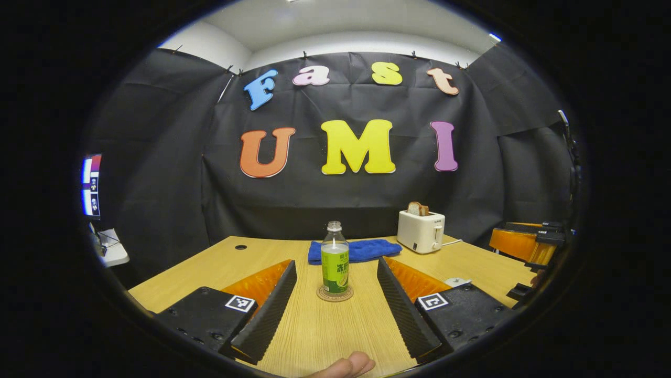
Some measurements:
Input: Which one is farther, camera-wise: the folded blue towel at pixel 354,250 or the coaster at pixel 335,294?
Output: the folded blue towel
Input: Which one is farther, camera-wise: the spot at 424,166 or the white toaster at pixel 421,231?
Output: the spot at 424,166
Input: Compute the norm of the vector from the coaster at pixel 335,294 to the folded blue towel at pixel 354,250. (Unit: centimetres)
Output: 25.3 centimetres
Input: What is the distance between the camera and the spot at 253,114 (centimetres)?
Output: 76.5 centimetres
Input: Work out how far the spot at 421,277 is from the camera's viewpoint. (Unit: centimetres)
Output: 10.0 centimetres
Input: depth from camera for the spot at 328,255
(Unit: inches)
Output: 11.7 inches
